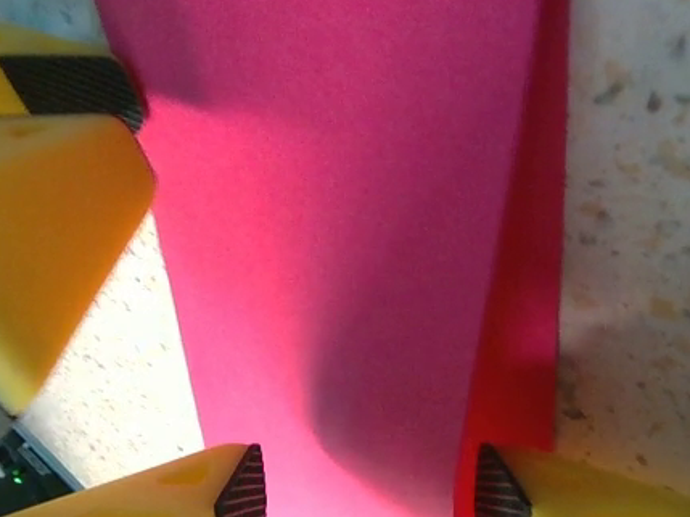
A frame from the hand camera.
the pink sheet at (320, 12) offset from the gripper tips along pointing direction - 0.7 in.
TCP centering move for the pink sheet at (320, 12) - 0.3 in to the left and 2.5 in up.
